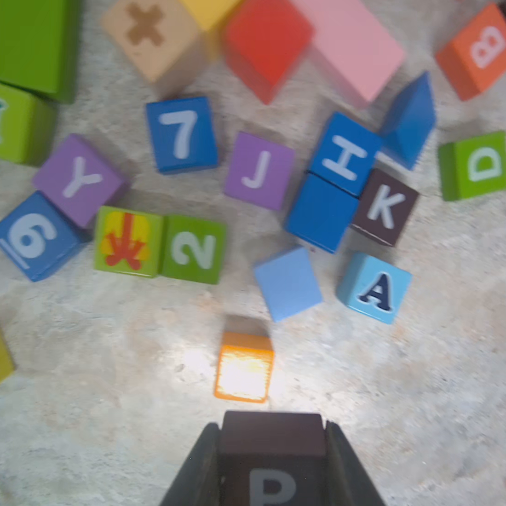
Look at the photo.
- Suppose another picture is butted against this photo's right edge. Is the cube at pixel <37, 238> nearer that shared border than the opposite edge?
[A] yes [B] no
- B
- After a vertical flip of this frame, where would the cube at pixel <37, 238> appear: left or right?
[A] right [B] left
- B
